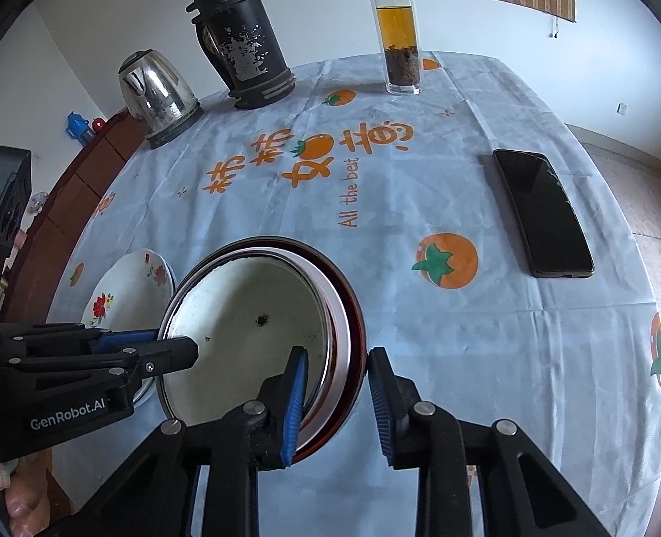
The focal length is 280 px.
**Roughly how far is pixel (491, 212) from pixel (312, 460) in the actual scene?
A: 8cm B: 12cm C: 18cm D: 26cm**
D

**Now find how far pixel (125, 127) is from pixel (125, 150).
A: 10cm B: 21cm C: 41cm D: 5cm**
B

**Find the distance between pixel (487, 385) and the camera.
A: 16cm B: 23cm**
A

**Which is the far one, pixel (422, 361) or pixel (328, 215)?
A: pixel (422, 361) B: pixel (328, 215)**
B

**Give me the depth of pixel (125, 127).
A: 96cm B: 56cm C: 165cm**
C

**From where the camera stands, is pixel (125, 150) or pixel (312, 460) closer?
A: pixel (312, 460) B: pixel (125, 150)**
A

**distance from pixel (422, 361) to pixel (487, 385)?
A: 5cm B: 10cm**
A

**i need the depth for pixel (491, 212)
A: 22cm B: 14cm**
A

